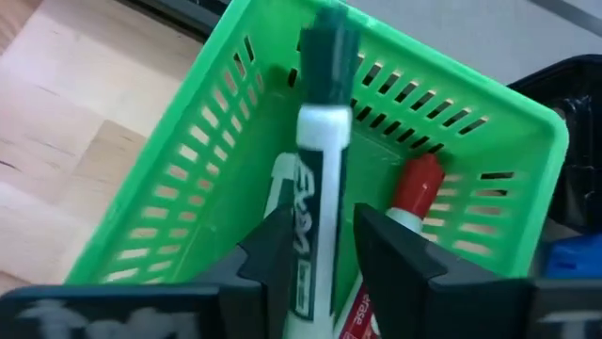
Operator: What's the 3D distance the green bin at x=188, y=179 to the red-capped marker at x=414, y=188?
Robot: Around 91 millimetres, point to point.
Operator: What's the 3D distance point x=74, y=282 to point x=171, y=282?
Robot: Around 53 millimetres, point to point.
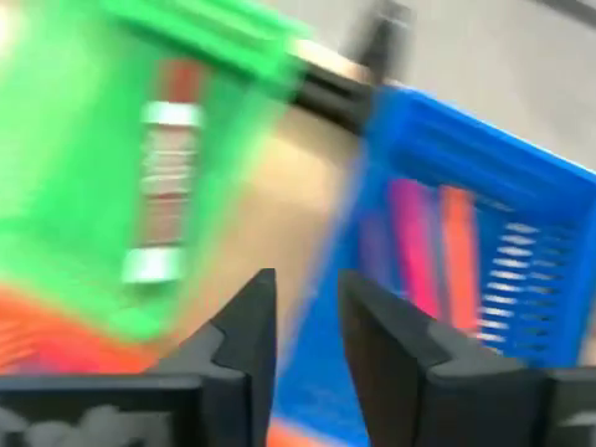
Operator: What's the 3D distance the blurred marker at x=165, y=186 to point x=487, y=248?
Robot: Around 178 millimetres, point to point.
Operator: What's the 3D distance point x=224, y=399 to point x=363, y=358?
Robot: Around 55 millimetres, point to point.
